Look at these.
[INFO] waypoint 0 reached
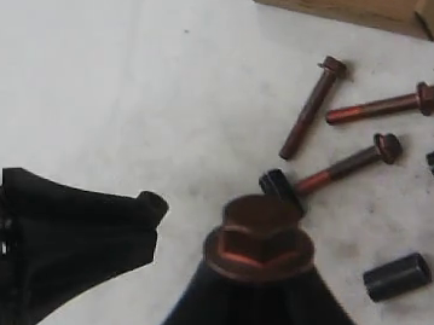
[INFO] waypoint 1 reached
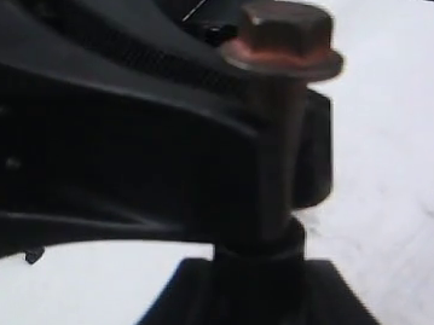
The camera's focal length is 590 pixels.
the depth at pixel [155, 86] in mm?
102 mm
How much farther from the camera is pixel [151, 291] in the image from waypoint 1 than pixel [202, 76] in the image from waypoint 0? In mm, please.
95 mm
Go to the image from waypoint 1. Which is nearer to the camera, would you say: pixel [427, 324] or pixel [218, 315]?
pixel [218, 315]
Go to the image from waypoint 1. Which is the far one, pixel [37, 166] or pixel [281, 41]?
pixel [37, 166]
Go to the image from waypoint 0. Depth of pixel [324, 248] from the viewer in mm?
368 mm
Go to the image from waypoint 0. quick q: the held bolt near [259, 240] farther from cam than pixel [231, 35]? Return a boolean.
false
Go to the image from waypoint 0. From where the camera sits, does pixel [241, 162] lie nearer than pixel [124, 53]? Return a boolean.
true
